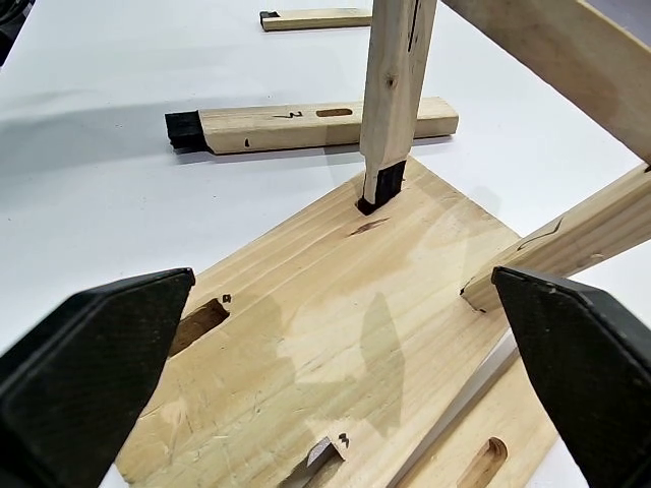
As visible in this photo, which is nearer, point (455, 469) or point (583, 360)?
point (583, 360)

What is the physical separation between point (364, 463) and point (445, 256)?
12.3cm

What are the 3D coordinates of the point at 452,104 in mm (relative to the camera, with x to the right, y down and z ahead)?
(123, -165, 327)

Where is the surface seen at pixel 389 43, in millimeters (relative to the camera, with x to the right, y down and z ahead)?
(26, -106, 151)

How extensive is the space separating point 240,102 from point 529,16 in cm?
26.4

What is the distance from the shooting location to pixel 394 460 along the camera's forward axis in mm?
133

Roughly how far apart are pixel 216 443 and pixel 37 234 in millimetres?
202

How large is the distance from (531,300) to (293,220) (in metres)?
0.15

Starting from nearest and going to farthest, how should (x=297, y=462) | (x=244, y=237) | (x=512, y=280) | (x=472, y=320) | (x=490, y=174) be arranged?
1. (x=512, y=280)
2. (x=297, y=462)
3. (x=472, y=320)
4. (x=244, y=237)
5. (x=490, y=174)

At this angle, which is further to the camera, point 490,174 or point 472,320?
point 490,174

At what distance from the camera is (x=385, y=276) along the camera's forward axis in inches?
7.29

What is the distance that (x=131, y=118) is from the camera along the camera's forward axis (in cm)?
28.3

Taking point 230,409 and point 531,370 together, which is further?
point 230,409

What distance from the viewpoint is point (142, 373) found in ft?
0.24

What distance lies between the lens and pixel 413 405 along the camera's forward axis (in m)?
0.15

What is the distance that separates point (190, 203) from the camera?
9.31 inches

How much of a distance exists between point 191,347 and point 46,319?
0.10 meters

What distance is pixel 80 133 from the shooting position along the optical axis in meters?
0.27

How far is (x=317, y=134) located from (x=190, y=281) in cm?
21.1

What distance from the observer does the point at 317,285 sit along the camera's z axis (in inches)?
7.04

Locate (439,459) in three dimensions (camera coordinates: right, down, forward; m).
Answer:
(0.048, 0.091, 0.142)

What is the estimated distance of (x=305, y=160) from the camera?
10.62 inches

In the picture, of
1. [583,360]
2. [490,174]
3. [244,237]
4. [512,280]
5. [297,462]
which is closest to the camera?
[583,360]
